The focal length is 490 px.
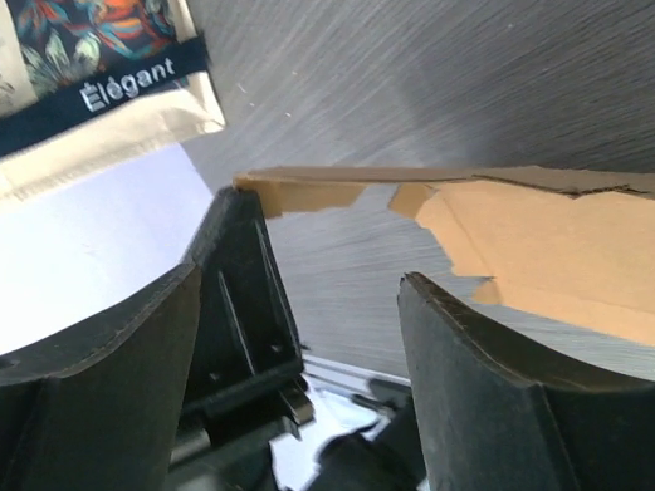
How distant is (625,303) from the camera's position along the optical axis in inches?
9.74

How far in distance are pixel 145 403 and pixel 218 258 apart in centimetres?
11.1

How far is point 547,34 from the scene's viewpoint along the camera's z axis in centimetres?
21.3

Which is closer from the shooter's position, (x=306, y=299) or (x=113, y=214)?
(x=306, y=299)

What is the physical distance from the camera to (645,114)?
0.666ft

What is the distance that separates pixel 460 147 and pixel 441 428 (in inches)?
8.43

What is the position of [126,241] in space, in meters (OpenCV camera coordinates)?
(-0.275, -0.005, 0.661)

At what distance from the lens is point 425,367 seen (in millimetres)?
115

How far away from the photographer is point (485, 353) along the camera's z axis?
0.09m

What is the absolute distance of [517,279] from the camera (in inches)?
11.72

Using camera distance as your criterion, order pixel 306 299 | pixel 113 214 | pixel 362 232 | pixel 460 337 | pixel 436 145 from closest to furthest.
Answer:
pixel 460 337 → pixel 436 145 → pixel 362 232 → pixel 306 299 → pixel 113 214

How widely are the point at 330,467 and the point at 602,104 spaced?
1.201ft

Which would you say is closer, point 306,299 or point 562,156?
point 562,156

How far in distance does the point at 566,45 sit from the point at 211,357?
0.20 metres

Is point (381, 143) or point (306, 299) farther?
point (306, 299)

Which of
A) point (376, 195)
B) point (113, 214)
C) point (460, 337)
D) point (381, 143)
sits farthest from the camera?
point (113, 214)

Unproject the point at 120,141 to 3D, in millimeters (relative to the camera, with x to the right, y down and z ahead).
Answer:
(-197, -99, 454)

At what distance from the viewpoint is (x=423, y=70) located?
0.904 feet

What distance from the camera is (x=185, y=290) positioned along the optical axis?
12.9 cm

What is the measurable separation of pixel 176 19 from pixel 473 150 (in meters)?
0.30

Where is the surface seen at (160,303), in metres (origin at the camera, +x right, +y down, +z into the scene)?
(-0.038, 0.013, 0.111)

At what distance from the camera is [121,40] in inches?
15.81

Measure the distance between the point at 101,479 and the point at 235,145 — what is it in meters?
0.47
